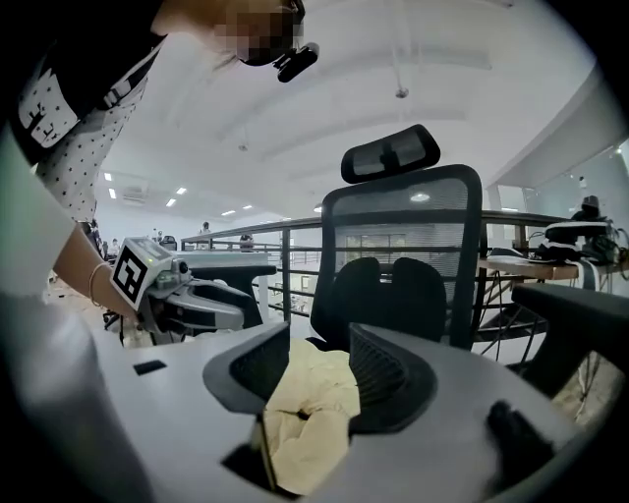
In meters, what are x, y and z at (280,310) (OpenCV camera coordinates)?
(-0.359, 0.570, 1.294)

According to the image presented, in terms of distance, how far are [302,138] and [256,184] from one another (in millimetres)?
1995

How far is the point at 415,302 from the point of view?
321mm

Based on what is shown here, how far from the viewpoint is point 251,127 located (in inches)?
105.59

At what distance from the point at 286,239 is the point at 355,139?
12.177ft

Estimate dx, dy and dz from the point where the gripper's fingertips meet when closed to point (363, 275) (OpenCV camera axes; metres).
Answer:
(0.139, 0.024, 0.320)

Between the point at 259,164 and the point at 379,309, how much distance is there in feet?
17.213

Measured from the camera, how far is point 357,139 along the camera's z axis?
3.257 metres

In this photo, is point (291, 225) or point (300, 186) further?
point (300, 186)

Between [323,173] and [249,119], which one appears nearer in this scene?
[249,119]

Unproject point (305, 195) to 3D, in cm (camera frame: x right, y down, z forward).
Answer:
(-62.1, -241.4, 634.3)

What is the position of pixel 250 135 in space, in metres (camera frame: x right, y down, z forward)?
(-1.722, -2.873, 2.933)

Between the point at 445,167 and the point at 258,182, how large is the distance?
4.988 meters

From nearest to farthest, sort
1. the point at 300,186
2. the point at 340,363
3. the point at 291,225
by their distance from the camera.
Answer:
the point at 340,363 → the point at 291,225 → the point at 300,186

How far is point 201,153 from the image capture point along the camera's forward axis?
2613 mm

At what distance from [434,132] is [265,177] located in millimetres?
5022

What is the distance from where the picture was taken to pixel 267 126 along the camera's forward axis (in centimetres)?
276.1

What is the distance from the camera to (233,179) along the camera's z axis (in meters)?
3.551

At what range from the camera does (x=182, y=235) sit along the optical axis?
5368mm

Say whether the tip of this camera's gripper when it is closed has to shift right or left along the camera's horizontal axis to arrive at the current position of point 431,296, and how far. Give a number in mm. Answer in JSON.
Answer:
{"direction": "right", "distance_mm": 279}

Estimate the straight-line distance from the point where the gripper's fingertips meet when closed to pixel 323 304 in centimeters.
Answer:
38.9

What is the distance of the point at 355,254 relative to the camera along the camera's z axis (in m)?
0.469

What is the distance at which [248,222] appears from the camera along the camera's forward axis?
6539mm

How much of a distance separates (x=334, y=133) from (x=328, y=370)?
4294mm

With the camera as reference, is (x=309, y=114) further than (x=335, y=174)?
No

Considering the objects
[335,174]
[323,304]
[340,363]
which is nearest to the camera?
[340,363]

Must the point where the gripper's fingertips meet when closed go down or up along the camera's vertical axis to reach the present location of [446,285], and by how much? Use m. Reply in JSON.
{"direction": "down", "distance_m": 0.032}
